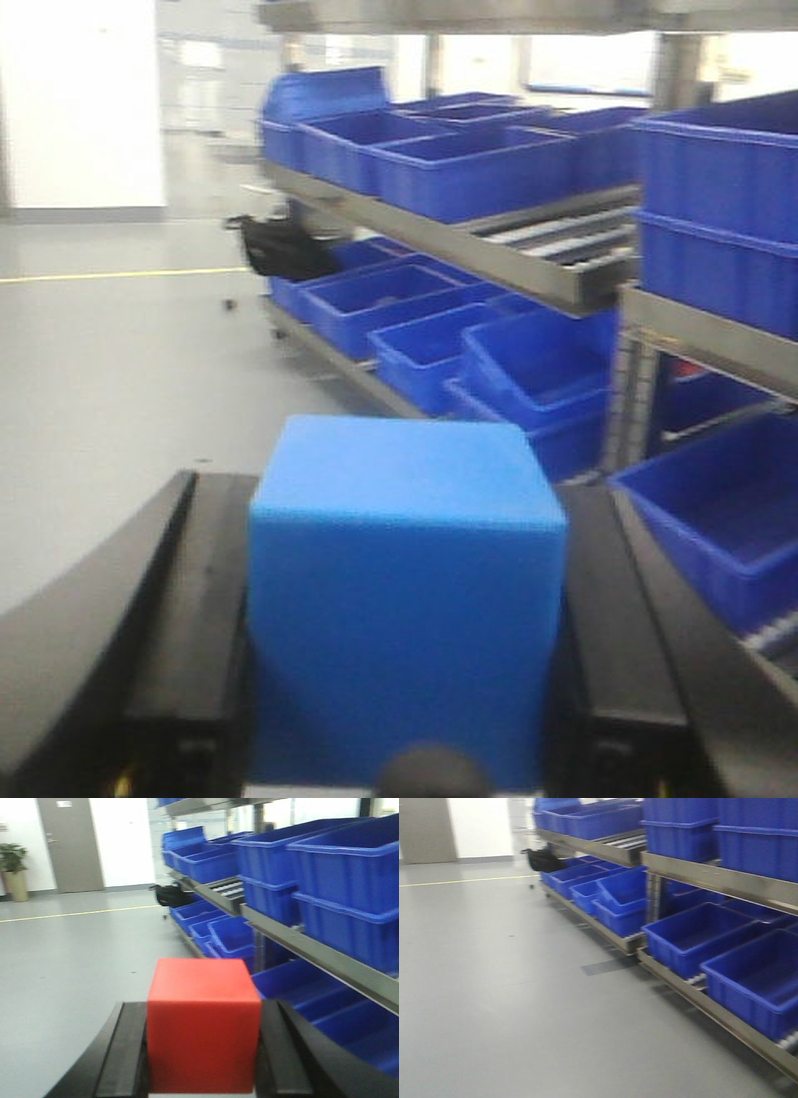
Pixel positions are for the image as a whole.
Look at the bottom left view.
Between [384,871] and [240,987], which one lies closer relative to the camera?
[240,987]

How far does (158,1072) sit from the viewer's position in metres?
0.097

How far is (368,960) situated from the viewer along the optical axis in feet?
2.629

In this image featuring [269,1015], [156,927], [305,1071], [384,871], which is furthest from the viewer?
[156,927]

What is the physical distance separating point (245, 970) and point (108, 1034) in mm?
50

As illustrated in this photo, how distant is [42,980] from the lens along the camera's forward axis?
3.144 metres

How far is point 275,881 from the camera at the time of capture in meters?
1.076

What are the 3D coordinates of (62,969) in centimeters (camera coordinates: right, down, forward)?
(-148.5, 34.8, 335.8)

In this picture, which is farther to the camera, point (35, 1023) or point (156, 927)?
point (156, 927)

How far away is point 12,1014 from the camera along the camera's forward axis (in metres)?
2.593

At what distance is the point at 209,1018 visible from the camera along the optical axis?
89mm

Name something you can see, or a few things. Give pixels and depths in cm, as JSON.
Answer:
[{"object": "small bright red plain cube", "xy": [202, 1042], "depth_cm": 9.3}]

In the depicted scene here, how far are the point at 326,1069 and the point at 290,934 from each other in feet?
3.412

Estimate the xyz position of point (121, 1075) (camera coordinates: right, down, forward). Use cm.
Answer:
(-2.0, 3.5, 7.9)

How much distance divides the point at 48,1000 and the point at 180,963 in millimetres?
3038

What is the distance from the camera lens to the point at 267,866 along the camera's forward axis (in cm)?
108.1

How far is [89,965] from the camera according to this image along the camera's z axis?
11.192 feet

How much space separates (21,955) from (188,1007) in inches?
167.15
